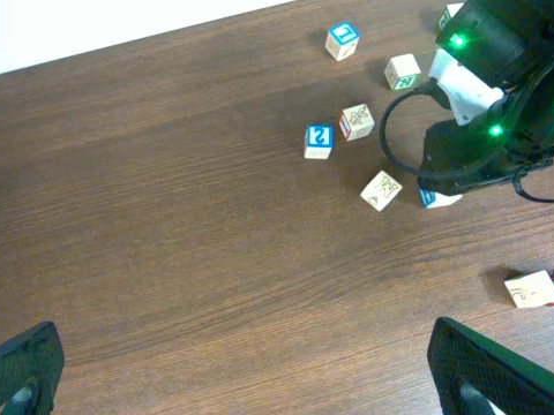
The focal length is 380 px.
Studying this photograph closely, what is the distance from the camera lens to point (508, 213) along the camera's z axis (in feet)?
1.521

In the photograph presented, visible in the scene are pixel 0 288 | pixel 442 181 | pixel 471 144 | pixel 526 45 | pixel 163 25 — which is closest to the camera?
pixel 526 45

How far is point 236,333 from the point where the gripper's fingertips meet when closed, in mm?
329

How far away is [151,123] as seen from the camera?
0.482m

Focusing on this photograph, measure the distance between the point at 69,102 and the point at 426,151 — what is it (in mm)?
452

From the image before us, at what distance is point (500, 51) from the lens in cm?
27.1

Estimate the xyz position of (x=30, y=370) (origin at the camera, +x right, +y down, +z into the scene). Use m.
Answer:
(-0.054, 0.036, 0.077)

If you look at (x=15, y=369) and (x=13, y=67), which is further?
(x=13, y=67)

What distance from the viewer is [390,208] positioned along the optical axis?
18.09 inches

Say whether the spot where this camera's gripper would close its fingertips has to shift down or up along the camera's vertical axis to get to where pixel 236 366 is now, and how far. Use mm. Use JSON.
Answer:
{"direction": "down", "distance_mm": 134}

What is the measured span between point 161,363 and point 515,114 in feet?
1.295

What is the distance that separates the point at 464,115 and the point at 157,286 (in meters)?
0.359

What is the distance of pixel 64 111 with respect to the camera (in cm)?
48.4

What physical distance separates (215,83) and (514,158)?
0.358 m

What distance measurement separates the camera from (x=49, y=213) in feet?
1.431

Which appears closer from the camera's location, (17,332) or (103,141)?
(17,332)

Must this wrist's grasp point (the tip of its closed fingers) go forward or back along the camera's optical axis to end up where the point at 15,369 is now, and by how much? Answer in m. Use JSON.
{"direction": "back", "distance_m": 0.023}

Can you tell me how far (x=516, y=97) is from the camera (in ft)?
0.939

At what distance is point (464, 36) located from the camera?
0.918 ft

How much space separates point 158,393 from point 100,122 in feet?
1.121

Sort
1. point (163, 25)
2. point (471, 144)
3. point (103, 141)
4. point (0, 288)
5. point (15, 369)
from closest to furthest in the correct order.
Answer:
point (15, 369) → point (471, 144) → point (0, 288) → point (103, 141) → point (163, 25)

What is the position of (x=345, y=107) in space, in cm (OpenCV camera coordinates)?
(8.9, -13.2, 50.2)

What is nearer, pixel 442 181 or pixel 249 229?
pixel 442 181

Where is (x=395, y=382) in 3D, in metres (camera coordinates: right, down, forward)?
(0.122, 0.182, 0.398)

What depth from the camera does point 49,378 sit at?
85 mm

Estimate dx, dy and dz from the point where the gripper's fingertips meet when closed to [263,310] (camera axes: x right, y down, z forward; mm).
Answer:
(-7, 80, 319)

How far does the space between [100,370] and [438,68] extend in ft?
1.523
